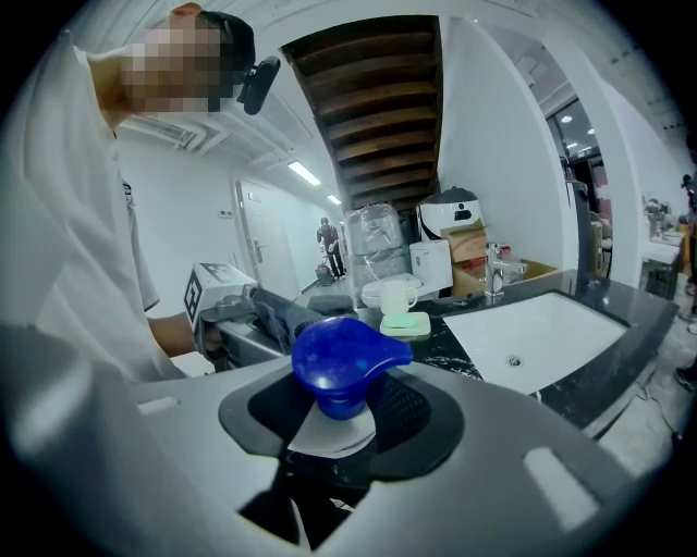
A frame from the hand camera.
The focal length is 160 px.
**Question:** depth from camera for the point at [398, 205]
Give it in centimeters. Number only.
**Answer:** 237

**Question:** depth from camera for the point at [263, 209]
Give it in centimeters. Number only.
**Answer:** 230

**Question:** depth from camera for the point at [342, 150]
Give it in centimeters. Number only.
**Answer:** 162

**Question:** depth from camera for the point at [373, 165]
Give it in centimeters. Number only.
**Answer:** 181

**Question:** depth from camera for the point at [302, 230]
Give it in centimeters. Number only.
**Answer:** 351

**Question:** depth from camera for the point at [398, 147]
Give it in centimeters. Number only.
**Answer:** 155

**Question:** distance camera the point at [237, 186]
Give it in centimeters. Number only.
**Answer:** 183

